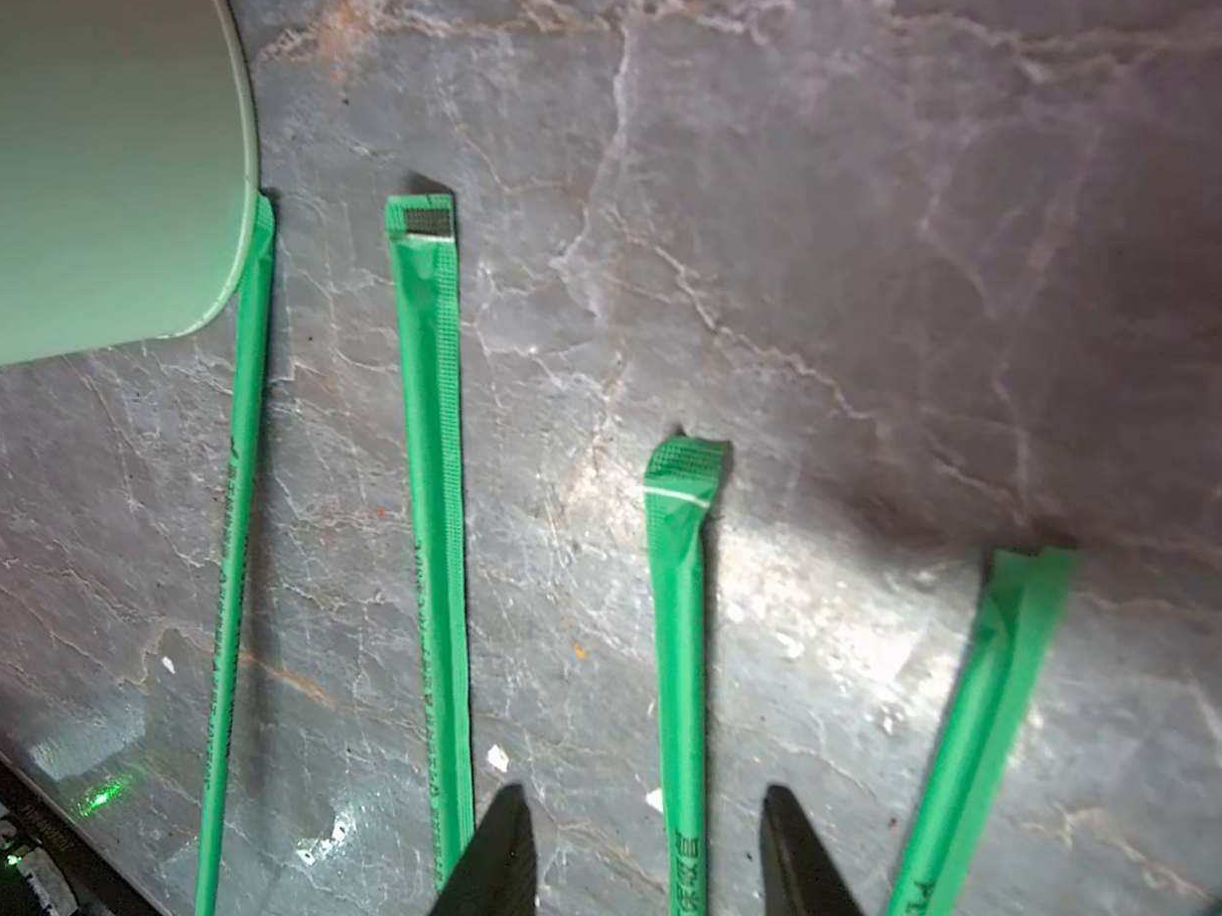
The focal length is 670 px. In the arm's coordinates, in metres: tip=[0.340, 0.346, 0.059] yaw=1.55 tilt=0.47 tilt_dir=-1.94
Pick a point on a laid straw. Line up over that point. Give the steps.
Laid straw: at (677, 652)
Spot straight below the gripper: (752, 655)
Gap right in the image ≈ -0.014 m
Gap up in the image ≈ 0.000 m
Image right, in the arm's axes = (cos(yaw), sin(yaw)) = (cos(1.55), sin(1.55)) = (0.021, 1.000)
Image up, in the arm's axes = (-sin(yaw), cos(yaw)) = (-1.000, 0.021)
Move = gap right × image right + gap up × image up = -0.014 × (0.021, 1.000) + 0.000 × (-1.000, 0.021) = (0.000, -0.014) m
Target = tip + move = (0.340, 0.346) + (0.000, -0.014) = (0.340, 0.332) m
Distance to move = √(0.000² + (-0.014)²) = 0.014 m
Lined up before the move (within 0.02 m)? 0.014 < 0.02, so yes
